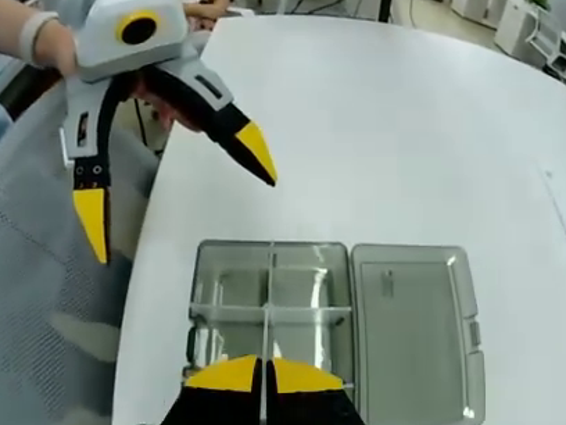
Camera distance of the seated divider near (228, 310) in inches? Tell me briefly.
The seated divider near (228, 310) sits about 8.4 in away.
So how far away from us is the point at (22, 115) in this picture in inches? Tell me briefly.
The camera is 7.0 in from the point at (22, 115).
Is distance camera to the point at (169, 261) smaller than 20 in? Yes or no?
Yes
